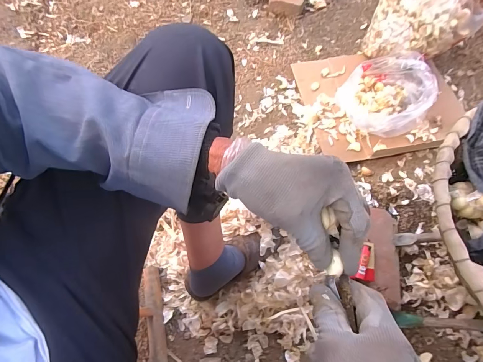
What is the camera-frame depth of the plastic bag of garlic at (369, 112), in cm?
90.0
